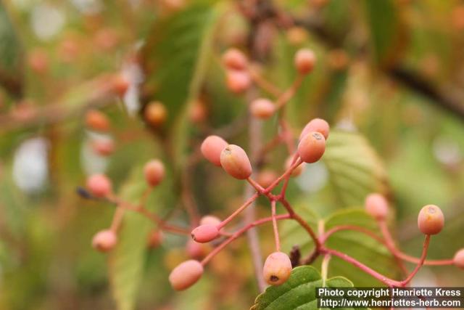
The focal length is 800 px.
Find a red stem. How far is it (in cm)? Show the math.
Location: (239, 234)
Edge pixels: (201, 261), (288, 214)
Apparent span = sqrt((288 - 201)^2 + (261 - 214)^2) = 99 px
Actual span ≈ 2.4 cm
Depth = focal length * actual span / apparent span = 800 * 2.4 / 99 = 19.4 cm
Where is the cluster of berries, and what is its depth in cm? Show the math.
Location: (244, 172)
Edge pixels: (180, 290), (317, 118)
Apparent span = sqrt((317 - 180)^2 + (290 - 118)^2) = 220 px
Actual span ≈ 5.0 cm
Depth = focal length * actual span / apparent span = 800 * 5.0 / 220 = 18.2 cm
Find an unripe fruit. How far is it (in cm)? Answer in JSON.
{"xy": [235, 162], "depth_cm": 17.9}
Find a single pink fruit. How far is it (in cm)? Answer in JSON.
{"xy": [185, 274], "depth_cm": 19.1}
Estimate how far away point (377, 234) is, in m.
0.223
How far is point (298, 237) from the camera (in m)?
0.218
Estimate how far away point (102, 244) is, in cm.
22.8
